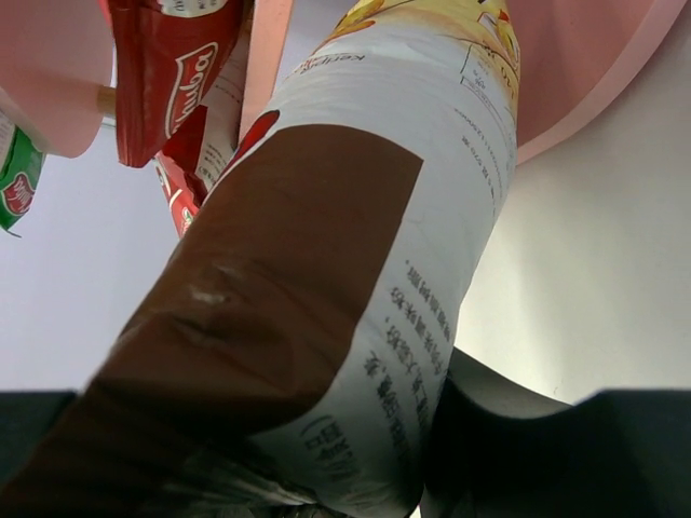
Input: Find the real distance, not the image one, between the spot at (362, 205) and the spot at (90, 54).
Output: 44.6 centimeters
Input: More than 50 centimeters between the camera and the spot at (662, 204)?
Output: no
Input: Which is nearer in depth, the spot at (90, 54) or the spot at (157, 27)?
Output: the spot at (157, 27)
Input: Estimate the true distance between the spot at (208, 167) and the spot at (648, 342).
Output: 27.6 centimeters
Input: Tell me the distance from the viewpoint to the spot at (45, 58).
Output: 31.9 centimeters
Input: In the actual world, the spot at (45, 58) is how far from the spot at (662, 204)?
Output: 41.7 centimeters
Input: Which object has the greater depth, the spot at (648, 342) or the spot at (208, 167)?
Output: the spot at (208, 167)
